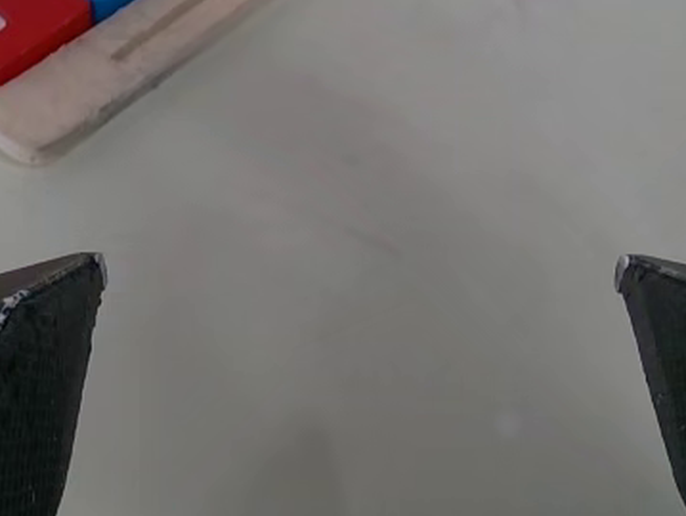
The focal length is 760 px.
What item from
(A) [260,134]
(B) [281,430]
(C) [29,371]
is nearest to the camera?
(C) [29,371]

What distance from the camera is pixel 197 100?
0.172m

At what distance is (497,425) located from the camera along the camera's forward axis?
0.146 metres

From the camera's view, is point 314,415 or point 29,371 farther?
point 314,415

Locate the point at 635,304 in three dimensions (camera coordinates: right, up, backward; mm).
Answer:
(38, -6, -101)

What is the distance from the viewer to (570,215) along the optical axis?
0.181m

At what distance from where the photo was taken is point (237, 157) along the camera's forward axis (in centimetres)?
16.7

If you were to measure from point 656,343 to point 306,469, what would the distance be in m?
0.066

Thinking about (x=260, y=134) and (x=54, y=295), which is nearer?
(x=54, y=295)

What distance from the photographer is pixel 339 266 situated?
16.0 cm

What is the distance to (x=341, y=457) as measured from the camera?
0.139m

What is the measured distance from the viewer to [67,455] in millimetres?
86

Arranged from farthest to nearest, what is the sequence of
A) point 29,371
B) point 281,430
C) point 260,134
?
point 260,134 → point 281,430 → point 29,371

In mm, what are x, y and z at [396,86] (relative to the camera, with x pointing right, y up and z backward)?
(13, 43, -190)

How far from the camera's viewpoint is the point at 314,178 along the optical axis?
0.170 m

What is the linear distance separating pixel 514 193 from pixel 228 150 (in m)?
0.068

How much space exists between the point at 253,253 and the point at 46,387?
8.1cm

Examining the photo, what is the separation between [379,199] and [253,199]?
0.095 ft

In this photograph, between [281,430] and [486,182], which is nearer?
[281,430]

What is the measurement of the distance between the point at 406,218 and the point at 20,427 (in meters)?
0.112

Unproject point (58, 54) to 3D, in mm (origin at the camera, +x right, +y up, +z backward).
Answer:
(-66, 47, -169)

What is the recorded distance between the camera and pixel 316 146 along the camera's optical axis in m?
0.175

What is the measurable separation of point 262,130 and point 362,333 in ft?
0.175
